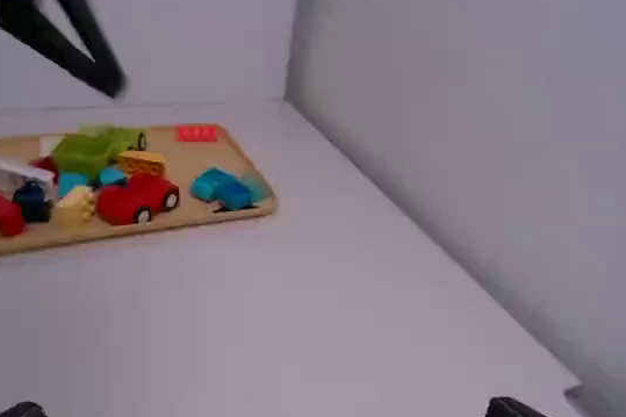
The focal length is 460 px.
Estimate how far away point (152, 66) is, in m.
0.797
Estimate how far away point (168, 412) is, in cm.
34.9
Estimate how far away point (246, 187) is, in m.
0.572
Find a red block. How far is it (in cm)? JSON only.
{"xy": [5, 215], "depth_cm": 47.3}
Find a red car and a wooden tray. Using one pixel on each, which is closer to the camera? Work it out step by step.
Red car: at (150, 195), depth ~ 53.4 cm
Wooden tray: at (188, 159), depth ~ 67.0 cm
Compare the depths: 53.4 < 67.0
Closer: red car
